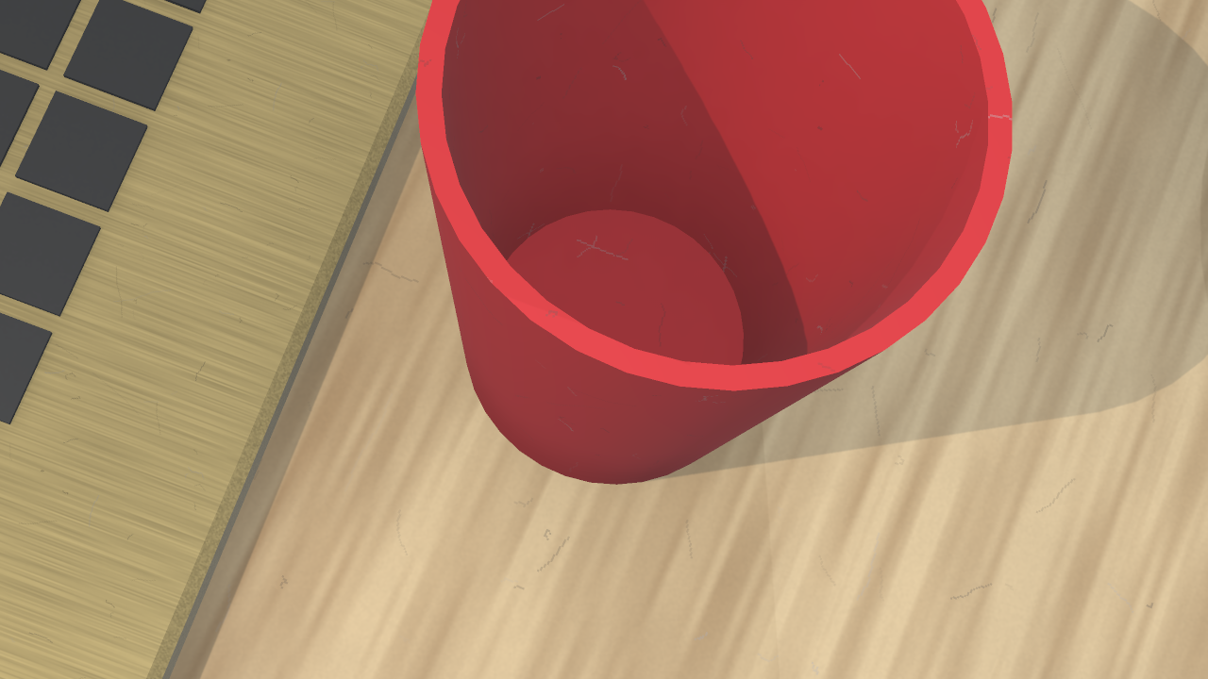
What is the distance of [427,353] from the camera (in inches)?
13.25

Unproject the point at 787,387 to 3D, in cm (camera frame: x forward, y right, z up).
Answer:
(23.0, 2.1, -0.5)

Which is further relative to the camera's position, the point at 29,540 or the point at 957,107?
the point at 29,540

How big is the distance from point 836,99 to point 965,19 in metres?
0.039

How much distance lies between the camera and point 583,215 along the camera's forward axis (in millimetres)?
342

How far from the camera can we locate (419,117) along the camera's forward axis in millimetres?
232

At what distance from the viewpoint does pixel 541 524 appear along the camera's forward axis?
1.086 ft

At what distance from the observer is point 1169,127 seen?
0.364m

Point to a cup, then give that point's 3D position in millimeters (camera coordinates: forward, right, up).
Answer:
[698,205], at (333, 16, 22)

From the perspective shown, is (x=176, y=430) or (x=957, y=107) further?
(x=176, y=430)

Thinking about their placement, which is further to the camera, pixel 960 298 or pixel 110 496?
pixel 960 298

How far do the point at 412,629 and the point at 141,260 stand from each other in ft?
0.243

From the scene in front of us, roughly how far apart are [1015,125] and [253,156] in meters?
0.136

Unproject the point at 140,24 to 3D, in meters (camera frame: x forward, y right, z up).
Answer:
(0.333, -0.077, 0.052)

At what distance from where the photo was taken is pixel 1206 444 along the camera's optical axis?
34.8 centimetres

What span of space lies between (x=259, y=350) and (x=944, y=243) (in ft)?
0.412

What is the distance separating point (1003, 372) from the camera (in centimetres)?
34.7

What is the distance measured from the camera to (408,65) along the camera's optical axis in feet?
1.107
